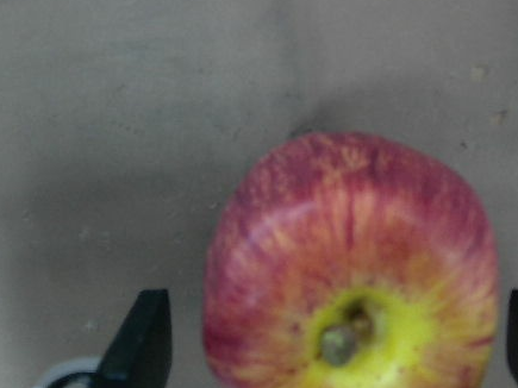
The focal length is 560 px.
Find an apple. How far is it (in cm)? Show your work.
Location: (351, 274)
Opposite edges: (206, 271), (497, 271)
Apparent size = 497 - 206 = 291 px
Actual size ≈ 5.5 cm
Depth = focal length · actual size / apparent size = 560 · 5.5 / 291 = 10.6 cm
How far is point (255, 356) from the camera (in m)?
0.101
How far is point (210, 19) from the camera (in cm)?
14.8
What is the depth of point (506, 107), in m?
0.152
